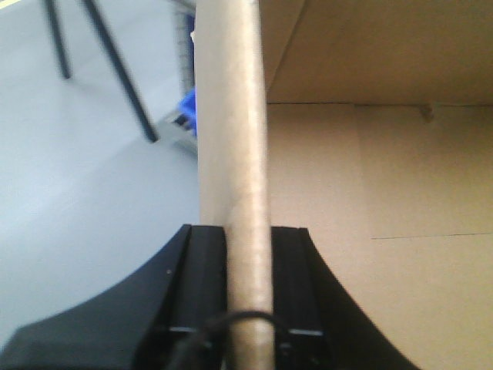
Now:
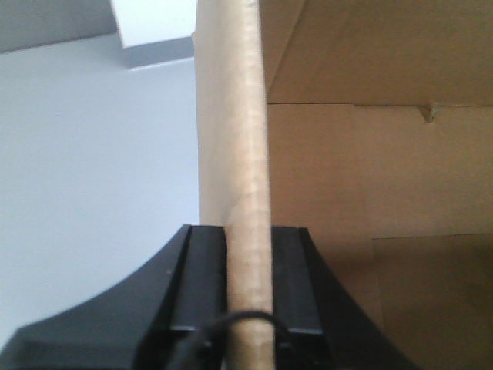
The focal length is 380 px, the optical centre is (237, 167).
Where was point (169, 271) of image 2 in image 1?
on the gripper
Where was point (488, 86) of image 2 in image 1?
[487, 87]
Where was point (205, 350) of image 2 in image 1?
on the gripper
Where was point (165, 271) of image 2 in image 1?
on the gripper
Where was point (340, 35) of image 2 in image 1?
[338, 37]
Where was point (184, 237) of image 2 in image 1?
on the gripper
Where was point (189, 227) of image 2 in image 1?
on the gripper
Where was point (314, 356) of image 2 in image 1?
on the gripper
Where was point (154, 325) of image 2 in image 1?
on the gripper
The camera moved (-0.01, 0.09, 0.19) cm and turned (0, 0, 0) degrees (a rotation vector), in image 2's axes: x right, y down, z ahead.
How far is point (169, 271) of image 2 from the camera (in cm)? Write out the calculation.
Match in image 1: it moves with the camera, so can't triangulate
Estimated depth ≈ 8.4 cm
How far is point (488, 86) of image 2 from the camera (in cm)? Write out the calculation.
Match in image 1: (487, 87)
Lens distortion: small
With the camera's turn undone = (487, 87) rotated by (0, 0, 0) degrees = (487, 87)
Shift in x = 487 - 488 = -1 px, too small to triangulate
Estimated depth ≈ 33.9 cm
